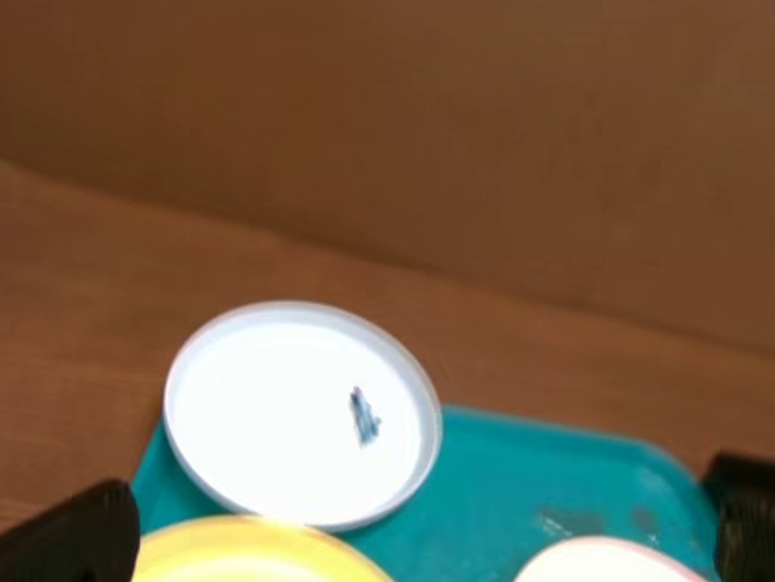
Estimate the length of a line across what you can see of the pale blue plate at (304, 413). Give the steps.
Real span ~ 18.4 cm
Edge pixels: (167, 385), (441, 441)
Span in the image = sqrt((441 - 167)**2 + (441 - 385)**2) = 280 px
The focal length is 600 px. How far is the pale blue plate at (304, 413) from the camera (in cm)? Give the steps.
Depth = focal length * real span / span in the image = 600 * 18.4 / 280 = 39.4 cm
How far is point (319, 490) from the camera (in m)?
0.381
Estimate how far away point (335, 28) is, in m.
0.546
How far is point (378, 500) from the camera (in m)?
0.384
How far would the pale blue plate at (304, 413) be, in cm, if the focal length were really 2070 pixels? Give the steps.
Depth = focal length * real span / span in the image = 2070 * 18.4 / 280 = 136.0 cm
